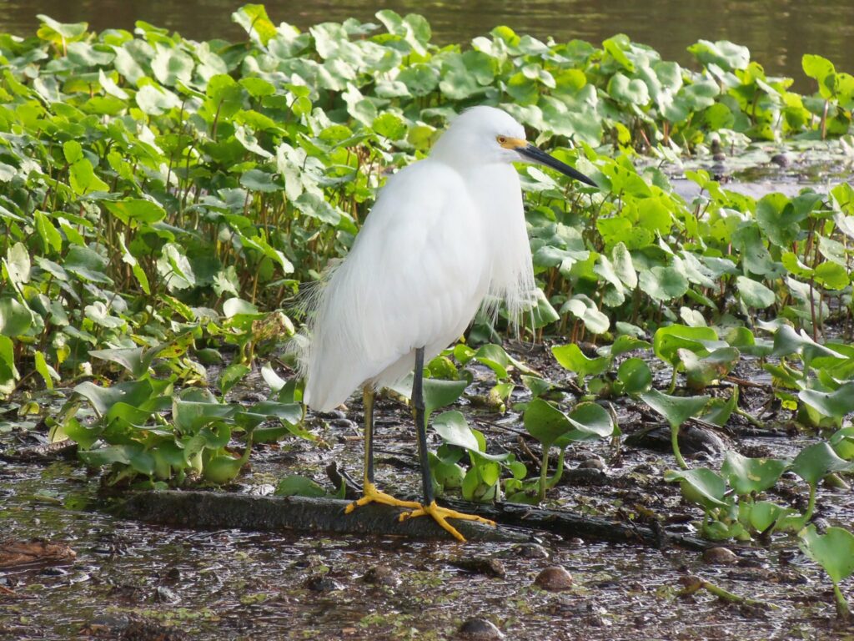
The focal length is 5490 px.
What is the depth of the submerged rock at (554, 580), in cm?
549.2
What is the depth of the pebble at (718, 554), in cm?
558.6
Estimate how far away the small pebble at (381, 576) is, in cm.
550.8
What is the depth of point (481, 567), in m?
5.530
